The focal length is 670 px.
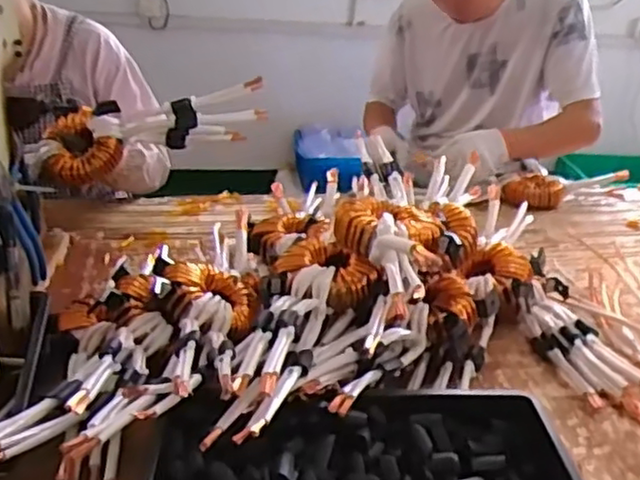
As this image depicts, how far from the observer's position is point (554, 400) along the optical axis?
759mm

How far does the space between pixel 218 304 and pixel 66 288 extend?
0.297m

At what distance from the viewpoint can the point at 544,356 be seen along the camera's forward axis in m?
0.838

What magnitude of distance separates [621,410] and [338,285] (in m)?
0.351

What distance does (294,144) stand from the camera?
113.45 inches

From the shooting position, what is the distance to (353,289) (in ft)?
2.412

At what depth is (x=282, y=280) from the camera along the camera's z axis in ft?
2.526

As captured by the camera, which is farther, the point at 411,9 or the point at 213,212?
the point at 411,9

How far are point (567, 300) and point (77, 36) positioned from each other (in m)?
0.941

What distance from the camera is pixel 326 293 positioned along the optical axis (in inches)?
28.67

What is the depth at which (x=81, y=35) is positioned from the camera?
121.5 centimetres

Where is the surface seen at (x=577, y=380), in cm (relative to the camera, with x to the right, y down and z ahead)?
(30.4, 16.6, 78.6)

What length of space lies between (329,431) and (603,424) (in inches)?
12.76

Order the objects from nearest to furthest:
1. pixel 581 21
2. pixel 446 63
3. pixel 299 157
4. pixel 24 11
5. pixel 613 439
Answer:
pixel 613 439 → pixel 24 11 → pixel 581 21 → pixel 446 63 → pixel 299 157

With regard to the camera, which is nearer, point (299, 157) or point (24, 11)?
point (24, 11)

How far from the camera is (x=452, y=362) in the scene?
30.09 inches

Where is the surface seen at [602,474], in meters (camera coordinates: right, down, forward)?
(0.282, 0.234, 0.665)

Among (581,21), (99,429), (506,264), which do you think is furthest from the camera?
(581,21)

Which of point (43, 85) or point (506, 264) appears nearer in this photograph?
point (506, 264)

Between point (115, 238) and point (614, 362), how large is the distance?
29.62 inches

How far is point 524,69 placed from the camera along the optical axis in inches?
55.56

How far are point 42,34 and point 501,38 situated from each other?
893 mm

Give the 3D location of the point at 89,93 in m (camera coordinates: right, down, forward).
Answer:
(-0.417, -0.265, 1.227)
